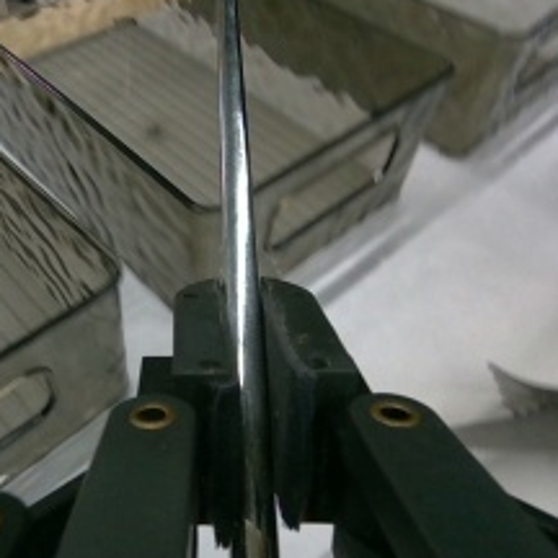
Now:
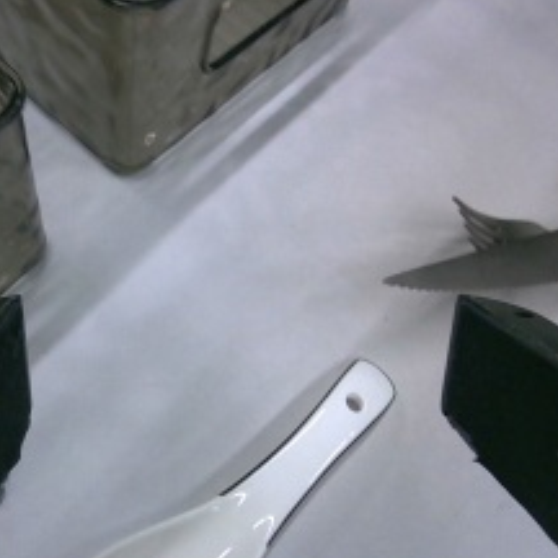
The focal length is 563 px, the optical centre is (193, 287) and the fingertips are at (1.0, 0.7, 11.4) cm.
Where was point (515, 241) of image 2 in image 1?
out of view
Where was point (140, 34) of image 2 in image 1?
[212, 228]
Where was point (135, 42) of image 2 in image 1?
[208, 233]
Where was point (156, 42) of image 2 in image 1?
[224, 233]
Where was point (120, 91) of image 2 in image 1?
[196, 267]
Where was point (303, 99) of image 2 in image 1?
[357, 272]
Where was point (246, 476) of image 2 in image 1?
out of view
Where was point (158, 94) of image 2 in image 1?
[226, 269]
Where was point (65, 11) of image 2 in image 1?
[159, 209]
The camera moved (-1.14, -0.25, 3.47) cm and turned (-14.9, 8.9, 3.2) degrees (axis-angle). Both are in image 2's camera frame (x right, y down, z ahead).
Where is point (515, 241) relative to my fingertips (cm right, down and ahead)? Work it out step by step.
In image 1: out of view, so can't triangulate
Depth by eye ≈ 19.8 cm
Right of the camera = (x - centre x) * depth / focal length = (515 - 193) * 19.8 / 563 = 11.3 cm
Down from the camera = (y - centre y) * depth / focal length = (241 - 287) * 19.8 / 563 = -1.6 cm
Offset = (right, down, depth) - fingertips = (11.3, -1.6, 19.8) - (1.0, 0.7, 11.4) = (10.3, -2.3, 8.4) cm
If I closed now, would that point be between the fingertips? no
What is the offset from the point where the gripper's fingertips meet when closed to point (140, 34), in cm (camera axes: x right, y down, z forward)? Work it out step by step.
In image 1: (212, 228)
Lens distortion: small
With the camera's turn undone = (212, 228) rotated by (14.9, -8.9, -3.2) degrees = (114, 72)
Parallax in y = 72 - 34 = 38 px
Pixels from centre = 72 - 287 = -215 px
Depth = (focal length * move down - pixels from centre * move ahead) / parallax = (563 * (-0.25) - (-215) * 3.47) / 38 = (-140.75 - (-746.05)) / 38 = 605.3 / 38 = 15.9 cm
Right of the camera = (x - centre x) * depth / focal length = (140 - 193) * 15.9 / 563 = -1.5 cm
Down from the camera = (y - centre y) * depth / focal length = (34 - 287) * 15.9 / 563 = -7.1 cm
Offset = (right, down, depth) - fingertips = (-1.5, -7.1, 15.9) - (1.0, 0.7, 11.4) = (-2.5, -7.8, 4.5) cm
If I closed now, would that point be between the fingertips? no
